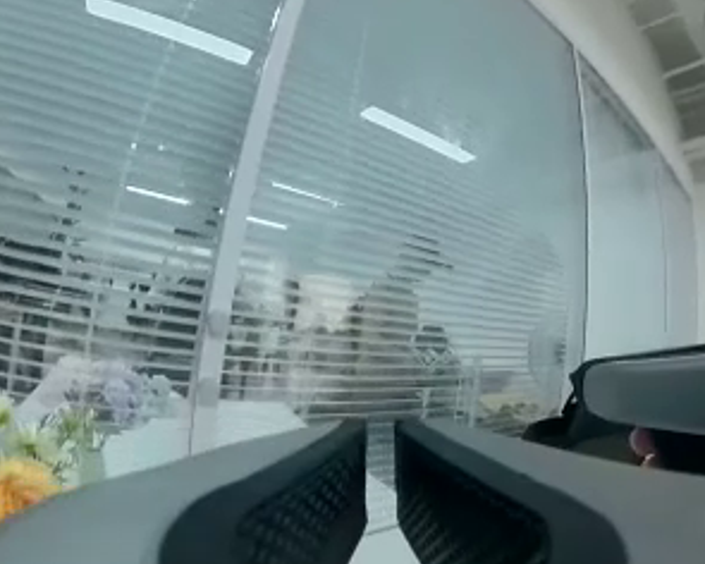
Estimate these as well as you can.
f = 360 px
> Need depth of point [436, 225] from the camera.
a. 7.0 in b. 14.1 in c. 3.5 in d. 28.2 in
d
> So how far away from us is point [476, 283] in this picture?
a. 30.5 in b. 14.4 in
a
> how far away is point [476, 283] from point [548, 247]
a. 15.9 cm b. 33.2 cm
b
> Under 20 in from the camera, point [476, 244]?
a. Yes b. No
b
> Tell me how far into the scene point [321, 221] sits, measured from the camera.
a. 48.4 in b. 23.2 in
b
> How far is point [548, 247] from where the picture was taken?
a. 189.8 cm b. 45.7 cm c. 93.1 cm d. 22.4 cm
c
